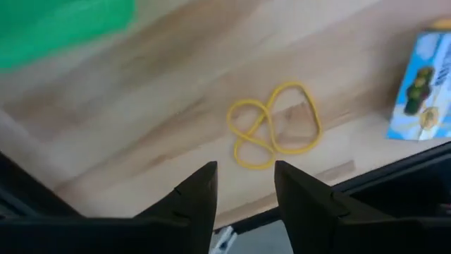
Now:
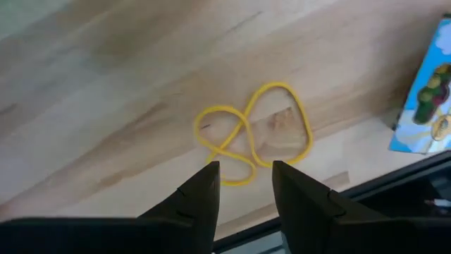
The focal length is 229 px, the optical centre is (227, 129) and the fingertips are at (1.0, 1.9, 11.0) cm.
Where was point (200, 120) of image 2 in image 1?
[232, 111]
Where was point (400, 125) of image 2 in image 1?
[394, 116]
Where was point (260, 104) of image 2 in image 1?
[279, 99]
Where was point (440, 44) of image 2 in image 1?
[420, 52]
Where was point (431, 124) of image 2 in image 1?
[419, 115]
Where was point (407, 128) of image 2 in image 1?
[400, 119]
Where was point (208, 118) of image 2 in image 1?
[237, 110]
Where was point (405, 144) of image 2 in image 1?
[399, 132]
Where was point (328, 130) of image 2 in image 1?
[335, 122]
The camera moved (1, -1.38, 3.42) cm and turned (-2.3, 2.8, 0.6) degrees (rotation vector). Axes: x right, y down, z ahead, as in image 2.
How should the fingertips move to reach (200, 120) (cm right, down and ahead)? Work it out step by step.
Same point in image 1: (232, 111)
Lens distortion: small
Without the rotation = (232, 111) rotated by (2.3, -2.8, -0.6) degrees = (221, 102)
Shift in x = 221 − 200 = 21 px
Pixels from centre = 221 − 227 = -6 px
Depth = (focal length × move right − pixels from centre × move ahead) / shift = (229 × 1 − (-6) × 3.42) / 21 = (229 − (-20.52)) / 21 = 249.52 / 21 = 11.9 cm
Right of the camera = (x − centre x) × depth / focal length = (200 − 227) × 11.9 / 229 = -1.4 cm
Down from the camera = (y − centre y) × depth / focal length = (120 − 129) × 11.9 / 229 = -0.5 cm
Offset = (right, down, depth) − fingertips = (-1.4, -0.5, 11.9) − (1.0, 1.9, 11.0) = (-2.4, -2.4, 0.9) cm
Between the fingers? no
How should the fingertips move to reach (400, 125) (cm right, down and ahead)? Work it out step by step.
Same point in image 1: (394, 116)
Lens distortion: small
Without the rotation = (394, 116) rotated by (2.3, -2.8, -0.6) degrees = (378, 106)
Shift in x = 378 − 400 = -22 px
Pixels from centre = 378 − 227 = 151 px
Depth = (focal length × move right − pixels from centre × move ahead) / shift = (229 × 1 − 151 × 3.42) / (-22) = (229 − 516.42) / (-22) = -287.42 / (-22) = 13.1 cm
Right of the camera ≈ 10.1 cm
Down from the camera ≈ -0.2 cm
Offset = (right, down, depth) − fingertips = (10.1, -0.2, 13.1) − (1.0, 1.9, 11.0) = (9.1, -2.1, 2.1) cm
Between the fingers? no
